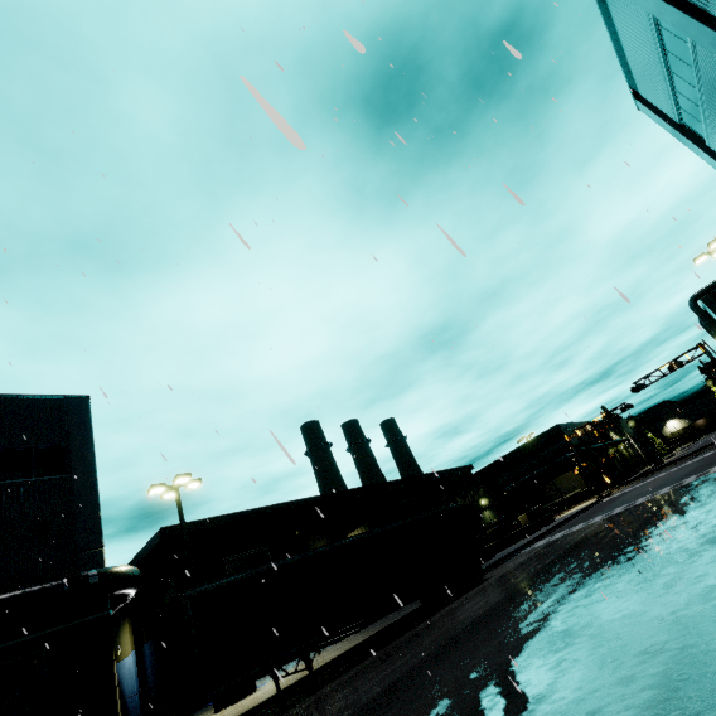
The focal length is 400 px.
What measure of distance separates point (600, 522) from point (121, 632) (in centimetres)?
3908

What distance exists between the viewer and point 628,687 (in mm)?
4134

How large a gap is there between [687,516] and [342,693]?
1131 cm

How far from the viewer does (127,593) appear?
16458 millimetres

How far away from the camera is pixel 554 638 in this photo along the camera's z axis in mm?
6773

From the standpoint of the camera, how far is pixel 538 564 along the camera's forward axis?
16.8 meters

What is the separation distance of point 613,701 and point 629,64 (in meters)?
21.4

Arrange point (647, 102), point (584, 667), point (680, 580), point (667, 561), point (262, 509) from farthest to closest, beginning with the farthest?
1. point (262, 509)
2. point (647, 102)
3. point (667, 561)
4. point (680, 580)
5. point (584, 667)

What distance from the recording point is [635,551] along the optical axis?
10.4 metres

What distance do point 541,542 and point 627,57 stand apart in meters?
26.7

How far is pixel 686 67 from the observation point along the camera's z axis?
1299 centimetres

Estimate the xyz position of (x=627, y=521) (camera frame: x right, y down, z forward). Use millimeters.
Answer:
(11851, 7188, 16947)

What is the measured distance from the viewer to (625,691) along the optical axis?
4.09m

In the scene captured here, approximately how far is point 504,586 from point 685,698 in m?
13.3

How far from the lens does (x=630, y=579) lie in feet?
26.5

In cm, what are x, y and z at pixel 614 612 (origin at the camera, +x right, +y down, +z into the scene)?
(444, 439, 662)

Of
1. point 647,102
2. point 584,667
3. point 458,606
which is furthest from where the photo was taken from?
point 647,102

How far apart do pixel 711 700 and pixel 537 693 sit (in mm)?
2319

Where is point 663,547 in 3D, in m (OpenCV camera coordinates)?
(7.47, 4.64, 9.36)

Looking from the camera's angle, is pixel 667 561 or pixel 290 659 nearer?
pixel 667 561

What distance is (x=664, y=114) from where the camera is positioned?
1696 cm

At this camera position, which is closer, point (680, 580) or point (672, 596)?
point (672, 596)

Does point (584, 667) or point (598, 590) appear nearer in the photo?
point (584, 667)
